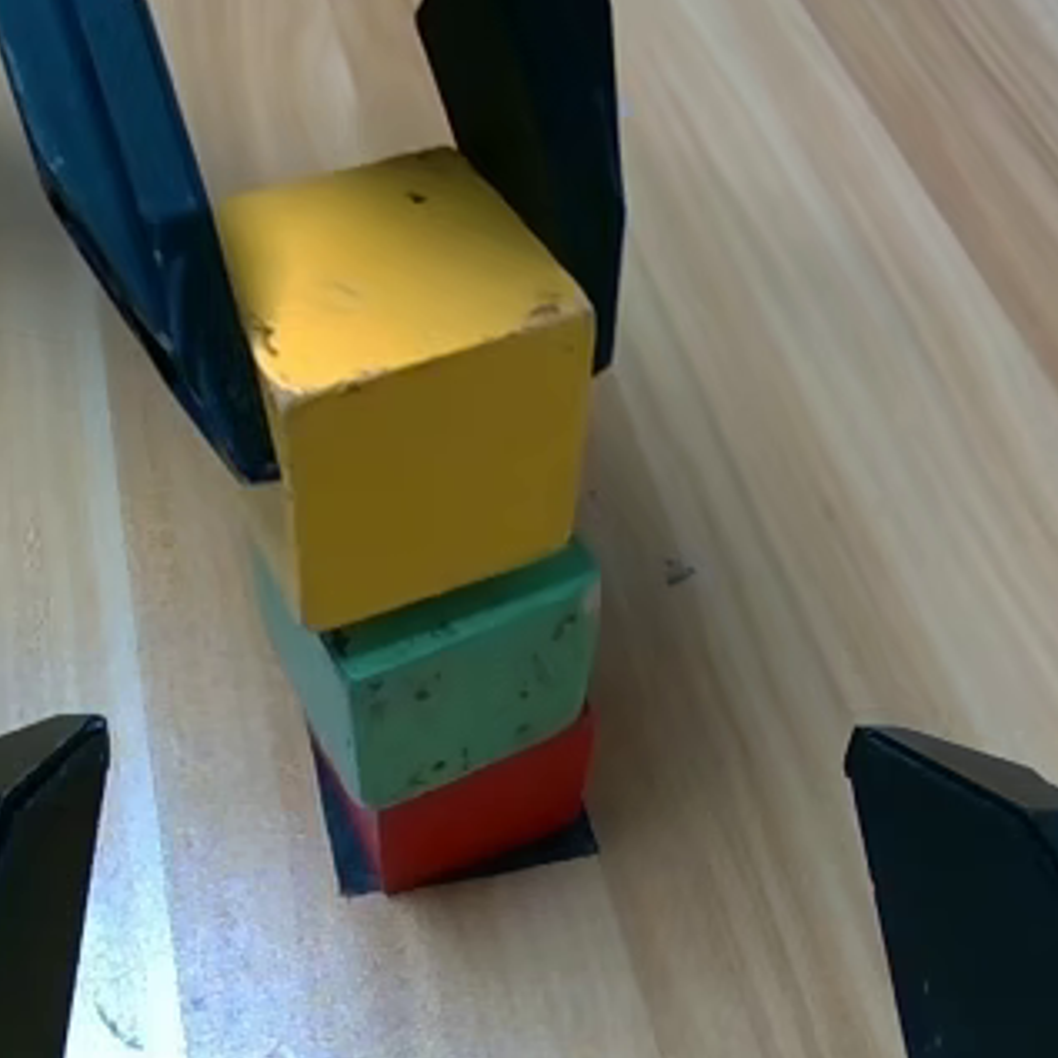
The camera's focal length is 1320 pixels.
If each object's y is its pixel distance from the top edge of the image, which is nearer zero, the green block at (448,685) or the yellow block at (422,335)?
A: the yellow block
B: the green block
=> A
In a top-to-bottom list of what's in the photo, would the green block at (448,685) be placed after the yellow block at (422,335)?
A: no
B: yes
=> B
